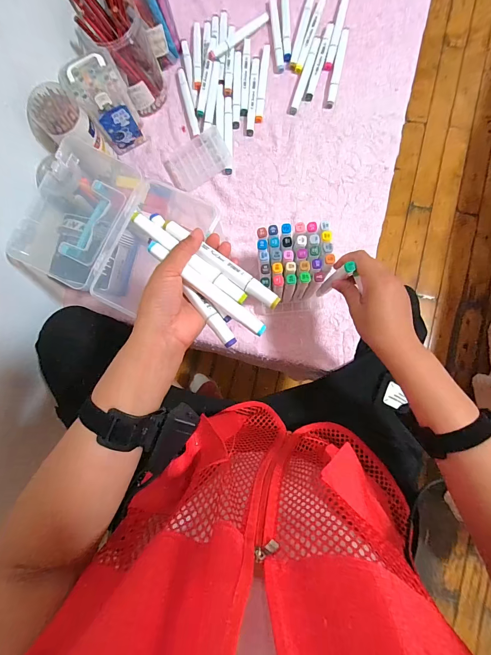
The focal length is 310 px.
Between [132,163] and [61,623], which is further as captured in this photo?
[132,163]

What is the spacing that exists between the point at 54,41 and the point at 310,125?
0.432 metres

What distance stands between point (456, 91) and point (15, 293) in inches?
56.67

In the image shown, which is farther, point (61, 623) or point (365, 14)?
point (365, 14)

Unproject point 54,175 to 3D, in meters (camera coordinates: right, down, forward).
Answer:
(-0.283, -0.226, 0.455)

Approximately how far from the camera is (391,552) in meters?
0.256

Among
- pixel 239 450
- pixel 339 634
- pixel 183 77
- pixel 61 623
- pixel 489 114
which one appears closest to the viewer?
pixel 339 634

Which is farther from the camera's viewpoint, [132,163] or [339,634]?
[132,163]

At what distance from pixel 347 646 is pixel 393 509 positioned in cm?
28.6

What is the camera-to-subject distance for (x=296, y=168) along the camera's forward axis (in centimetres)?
57.5

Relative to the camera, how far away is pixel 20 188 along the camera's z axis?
47.6cm

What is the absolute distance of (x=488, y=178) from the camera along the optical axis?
1.019 m

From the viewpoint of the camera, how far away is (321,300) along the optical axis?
547 millimetres

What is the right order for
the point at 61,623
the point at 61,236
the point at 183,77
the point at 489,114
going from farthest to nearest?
the point at 489,114
the point at 183,77
the point at 61,236
the point at 61,623

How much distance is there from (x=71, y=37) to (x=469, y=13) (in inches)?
53.96

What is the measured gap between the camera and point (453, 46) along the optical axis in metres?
1.061

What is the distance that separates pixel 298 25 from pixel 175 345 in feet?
2.250

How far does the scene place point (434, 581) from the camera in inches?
35.94

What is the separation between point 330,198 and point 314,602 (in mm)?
565

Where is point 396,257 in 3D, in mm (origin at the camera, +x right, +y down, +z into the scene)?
(500, -232, 1014)

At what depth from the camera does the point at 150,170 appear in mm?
608

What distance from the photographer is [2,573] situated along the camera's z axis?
25.3 centimetres

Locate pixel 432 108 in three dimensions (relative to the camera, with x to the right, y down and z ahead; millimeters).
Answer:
(638, -747, 1048)
